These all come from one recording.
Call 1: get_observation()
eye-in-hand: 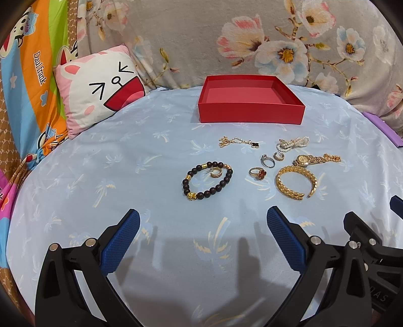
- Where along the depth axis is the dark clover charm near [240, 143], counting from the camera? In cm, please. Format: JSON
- {"result_cm": 26.3}
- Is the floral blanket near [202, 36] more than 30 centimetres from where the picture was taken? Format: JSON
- {"result": true}
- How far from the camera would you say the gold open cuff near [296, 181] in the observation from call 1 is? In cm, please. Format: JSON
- {"result_cm": 18.2}
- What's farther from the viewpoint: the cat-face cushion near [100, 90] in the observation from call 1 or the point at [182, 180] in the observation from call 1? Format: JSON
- {"result": "cat-face cushion near [100, 90] in the observation from call 1"}
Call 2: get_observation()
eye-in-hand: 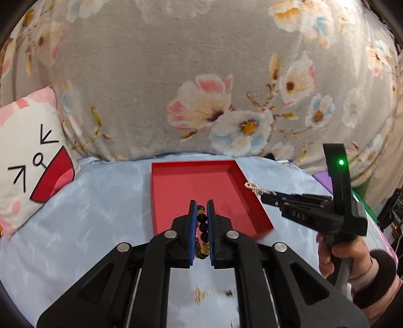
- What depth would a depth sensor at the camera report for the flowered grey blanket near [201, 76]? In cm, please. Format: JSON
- {"result_cm": 35.2}
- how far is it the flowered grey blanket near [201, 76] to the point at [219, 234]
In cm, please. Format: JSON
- {"result_cm": 37.9}
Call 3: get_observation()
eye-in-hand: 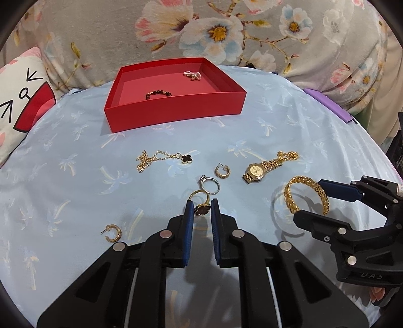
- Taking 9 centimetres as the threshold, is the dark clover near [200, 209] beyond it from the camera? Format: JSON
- {"result": true}
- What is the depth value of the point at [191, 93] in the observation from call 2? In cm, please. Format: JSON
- {"result_cm": 38.2}
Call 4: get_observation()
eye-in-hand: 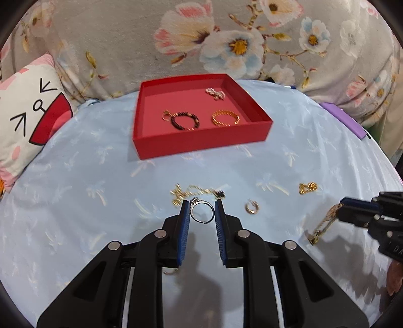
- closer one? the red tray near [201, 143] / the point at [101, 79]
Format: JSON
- {"result": "red tray near [201, 143]"}
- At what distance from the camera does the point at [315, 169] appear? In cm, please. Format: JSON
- {"result_cm": 23.7}
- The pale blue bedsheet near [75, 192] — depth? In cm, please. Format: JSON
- {"result_cm": 19.1}
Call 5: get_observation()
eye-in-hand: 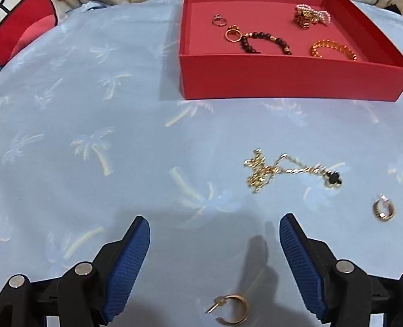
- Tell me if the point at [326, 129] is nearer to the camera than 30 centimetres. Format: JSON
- {"result": true}
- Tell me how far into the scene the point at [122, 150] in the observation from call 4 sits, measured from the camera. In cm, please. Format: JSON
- {"result_cm": 26.4}
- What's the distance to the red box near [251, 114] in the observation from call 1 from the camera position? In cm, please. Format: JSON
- {"result_cm": 30.9}
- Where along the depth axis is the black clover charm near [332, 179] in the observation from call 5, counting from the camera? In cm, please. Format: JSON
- {"result_cm": 16.0}
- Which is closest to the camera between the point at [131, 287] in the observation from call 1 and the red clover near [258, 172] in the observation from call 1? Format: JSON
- {"result": "point at [131, 287] in the observation from call 1"}
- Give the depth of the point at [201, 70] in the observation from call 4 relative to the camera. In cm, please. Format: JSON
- {"result_cm": 45.6}
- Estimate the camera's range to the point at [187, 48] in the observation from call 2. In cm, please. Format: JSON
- {"result_cm": 29.6}
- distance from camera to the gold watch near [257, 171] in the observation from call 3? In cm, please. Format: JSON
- {"result_cm": 17.4}
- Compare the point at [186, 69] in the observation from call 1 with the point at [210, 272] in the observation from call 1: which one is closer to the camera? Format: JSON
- {"result": "point at [210, 272] in the observation from call 1"}
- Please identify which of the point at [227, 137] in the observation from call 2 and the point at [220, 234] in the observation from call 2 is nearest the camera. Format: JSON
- {"result": "point at [220, 234] in the observation from call 2"}
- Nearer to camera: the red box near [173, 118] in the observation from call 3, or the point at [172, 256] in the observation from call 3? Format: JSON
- {"result": "point at [172, 256] in the observation from call 3"}
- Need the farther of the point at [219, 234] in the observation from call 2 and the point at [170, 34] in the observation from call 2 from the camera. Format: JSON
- {"result": "point at [170, 34] in the observation from call 2"}
